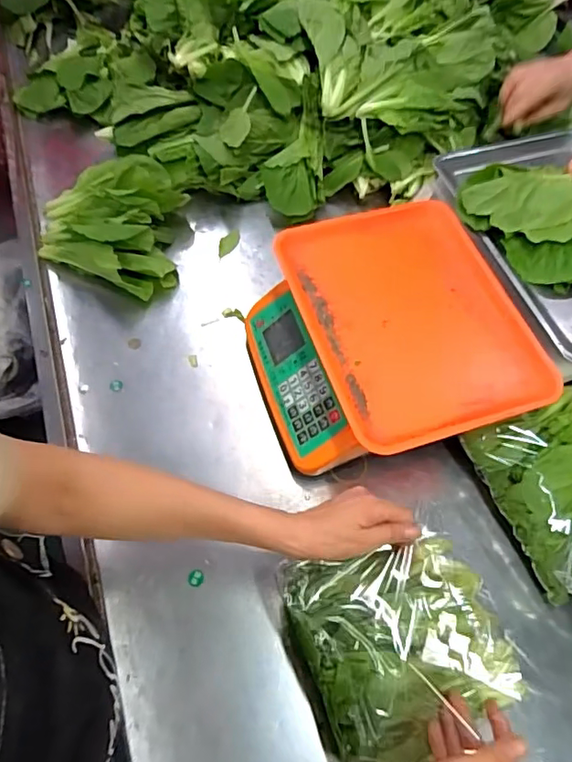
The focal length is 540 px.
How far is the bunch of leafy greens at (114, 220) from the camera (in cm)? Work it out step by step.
Edges: (47, 204), (186, 204)
Physical span ≈ 19.5 cm
Apparent span = 186 - 47 = 139 px
Distance from the camera = focal length * physical span / apparent span = 540 * 19.5 / 139 = 75.8 cm
